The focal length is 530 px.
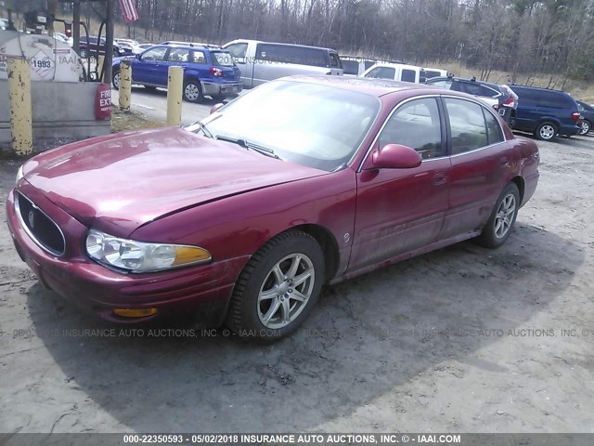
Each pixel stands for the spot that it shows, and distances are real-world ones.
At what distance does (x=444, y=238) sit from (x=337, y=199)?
5.29 feet

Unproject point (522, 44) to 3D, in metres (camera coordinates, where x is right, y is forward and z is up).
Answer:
(18.06, 42.25, 14.27)

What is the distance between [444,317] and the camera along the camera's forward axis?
397cm

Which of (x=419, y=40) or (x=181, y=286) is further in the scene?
(x=419, y=40)

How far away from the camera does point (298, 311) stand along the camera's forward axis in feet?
11.2

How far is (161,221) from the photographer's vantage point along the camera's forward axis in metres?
2.67

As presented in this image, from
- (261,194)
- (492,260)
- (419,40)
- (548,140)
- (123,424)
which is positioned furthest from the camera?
(419,40)

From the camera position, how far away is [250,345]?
3.25 m

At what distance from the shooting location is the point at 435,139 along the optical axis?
14.2 ft

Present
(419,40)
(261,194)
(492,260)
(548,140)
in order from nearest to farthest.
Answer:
1. (261,194)
2. (492,260)
3. (548,140)
4. (419,40)

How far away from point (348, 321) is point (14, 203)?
2.35 meters

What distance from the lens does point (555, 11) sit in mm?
43938

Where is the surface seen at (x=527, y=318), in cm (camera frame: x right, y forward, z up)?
(179, 411, -74)

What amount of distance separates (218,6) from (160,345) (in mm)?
48057

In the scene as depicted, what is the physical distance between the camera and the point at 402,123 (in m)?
4.02

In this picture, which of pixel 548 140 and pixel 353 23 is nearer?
pixel 548 140

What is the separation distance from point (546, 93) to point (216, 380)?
1761cm

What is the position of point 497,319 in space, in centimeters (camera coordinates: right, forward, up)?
(154, 404, -73)

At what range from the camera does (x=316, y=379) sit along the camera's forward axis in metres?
3.02

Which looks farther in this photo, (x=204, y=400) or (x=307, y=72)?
(x=307, y=72)

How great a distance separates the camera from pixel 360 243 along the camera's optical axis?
12.1 ft

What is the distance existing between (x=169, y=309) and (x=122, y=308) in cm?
23

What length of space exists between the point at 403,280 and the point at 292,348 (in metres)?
1.56
